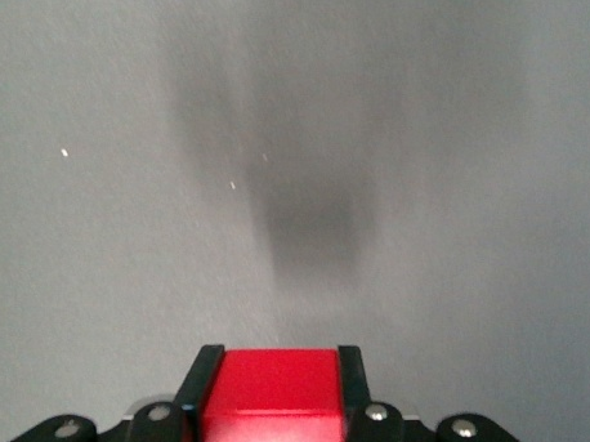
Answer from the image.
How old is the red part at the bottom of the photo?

I can't tell how old it is from a photo.

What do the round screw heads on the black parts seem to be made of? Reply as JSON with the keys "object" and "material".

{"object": "screw heads", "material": "metal"}

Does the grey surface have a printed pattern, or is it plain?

The grey surface is plain, with no printed pattern.

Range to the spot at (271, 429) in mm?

112 millimeters, roughly.

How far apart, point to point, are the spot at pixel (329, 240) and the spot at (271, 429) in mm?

Just about 112 millimeters.

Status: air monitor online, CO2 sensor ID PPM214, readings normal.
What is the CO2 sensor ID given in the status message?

The CO2 sensor ID is PPM214.

